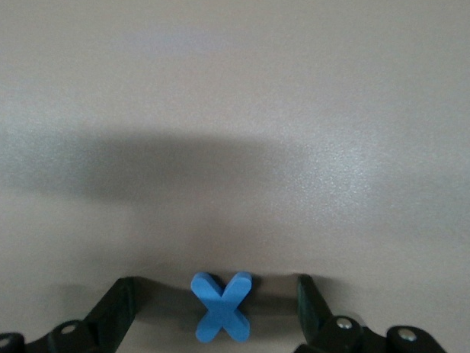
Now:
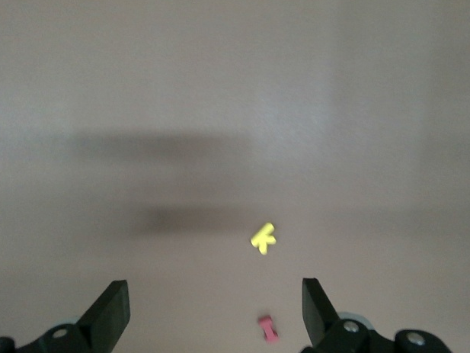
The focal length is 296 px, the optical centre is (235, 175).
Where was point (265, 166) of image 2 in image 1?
[361, 270]
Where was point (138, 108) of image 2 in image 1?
[89, 110]
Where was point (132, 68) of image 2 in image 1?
[87, 20]
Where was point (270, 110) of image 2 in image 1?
[387, 145]
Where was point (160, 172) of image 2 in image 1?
[120, 258]
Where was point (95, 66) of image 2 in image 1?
[5, 7]
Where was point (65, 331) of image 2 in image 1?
on the gripper
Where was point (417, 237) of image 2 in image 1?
out of view
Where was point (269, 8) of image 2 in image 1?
out of view
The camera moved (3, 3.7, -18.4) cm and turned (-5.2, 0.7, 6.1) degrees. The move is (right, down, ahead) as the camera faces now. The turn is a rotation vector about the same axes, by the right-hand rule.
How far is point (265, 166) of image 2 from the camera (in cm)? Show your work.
Same point in image 1: (361, 270)
Lens distortion: small
Corrected for the turn = (361, 270) rotated by (5.2, -0.7, -6.1) degrees = (362, 228)
Shift in x = 362 - 265 = 97 px
Pixels from centre = 362 - 235 = 127 px
Depth = (focal length * move right - pixels from centre * move ahead) / shift = (296 * 3 - 127 * (-18.4)) / 97 = (888 - (-2336.8)) / 97 = 3224.8 / 97 = 33.2 cm
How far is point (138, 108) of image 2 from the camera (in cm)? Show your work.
Same point in image 1: (89, 110)
Lens distortion: small
Corrected for the turn = (89, 110) rotated by (5.2, -0.7, -6.1) degrees = (73, 97)
Shift in x = 73 - 138 = -65 px
Pixels from centre = 73 - 235 = -162 px
Depth = (focal length * move right - pixels from centre * move ahead) / shift = (296 * 3 - (-162) * (-18.4)) / (-65) = (888 - 2980.8) / (-65) = -2092.8 / (-65) = 32.2 cm
